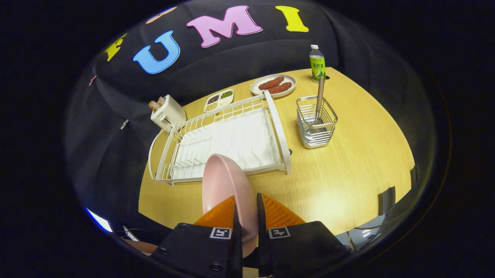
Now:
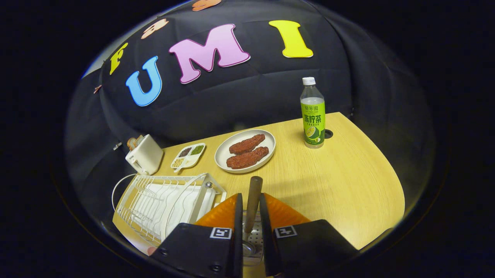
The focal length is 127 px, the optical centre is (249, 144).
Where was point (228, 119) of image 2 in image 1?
[245, 73]
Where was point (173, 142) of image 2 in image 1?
[191, 99]
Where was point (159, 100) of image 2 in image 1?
[177, 64]
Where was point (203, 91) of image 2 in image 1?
[223, 52]
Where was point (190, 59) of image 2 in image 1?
[210, 30]
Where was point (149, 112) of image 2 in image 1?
[162, 78]
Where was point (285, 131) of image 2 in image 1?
[297, 76]
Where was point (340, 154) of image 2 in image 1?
[338, 87]
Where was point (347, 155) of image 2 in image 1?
[341, 88]
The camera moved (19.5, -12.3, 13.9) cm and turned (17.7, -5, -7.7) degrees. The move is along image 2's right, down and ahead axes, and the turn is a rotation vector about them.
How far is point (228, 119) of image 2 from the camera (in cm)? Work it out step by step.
Same point in image 1: (245, 73)
Lens distortion: too large to triangulate
Depth ≈ 62.4 cm
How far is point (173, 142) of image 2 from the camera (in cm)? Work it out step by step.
Same point in image 1: (191, 99)
Lens distortion: too large to triangulate
Depth ≈ 71.6 cm
